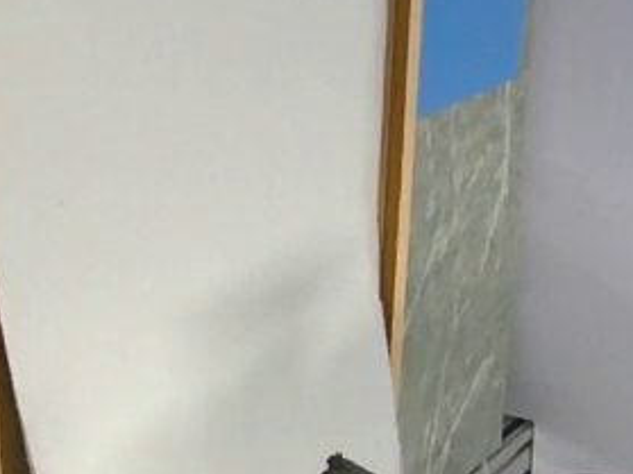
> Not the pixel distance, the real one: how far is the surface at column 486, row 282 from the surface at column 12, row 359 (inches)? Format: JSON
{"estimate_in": 18.6}
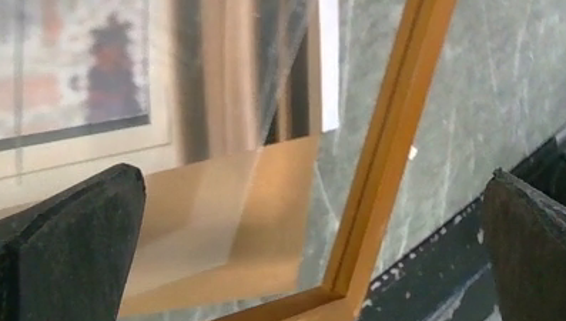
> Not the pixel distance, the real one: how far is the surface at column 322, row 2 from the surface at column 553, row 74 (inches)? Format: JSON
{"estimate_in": 12.7}
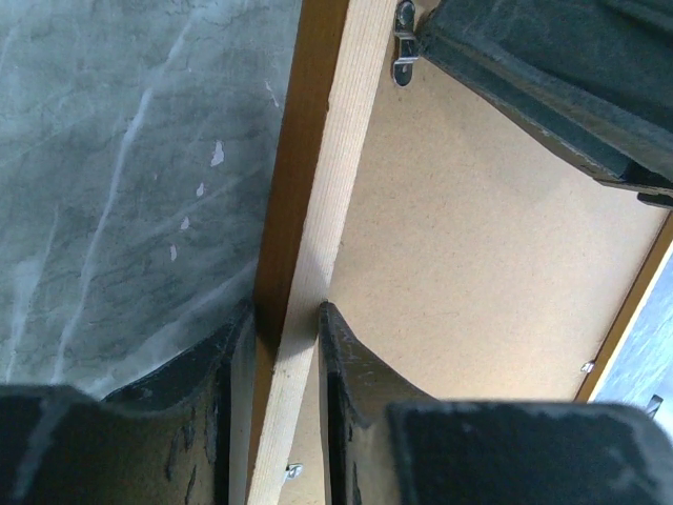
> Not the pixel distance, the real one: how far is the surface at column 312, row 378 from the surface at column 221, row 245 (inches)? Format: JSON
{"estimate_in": 2.8}
